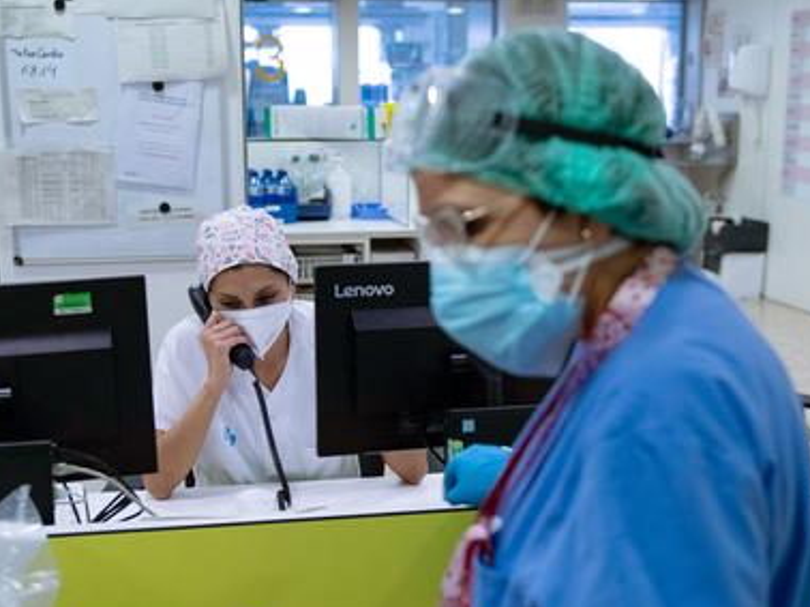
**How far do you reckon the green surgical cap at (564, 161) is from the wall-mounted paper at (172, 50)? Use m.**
2.41

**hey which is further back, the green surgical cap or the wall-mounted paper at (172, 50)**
wall-mounted paper

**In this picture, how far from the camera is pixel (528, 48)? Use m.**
1.43

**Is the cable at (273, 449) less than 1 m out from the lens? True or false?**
false

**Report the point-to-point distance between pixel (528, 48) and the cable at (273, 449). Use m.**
1.09

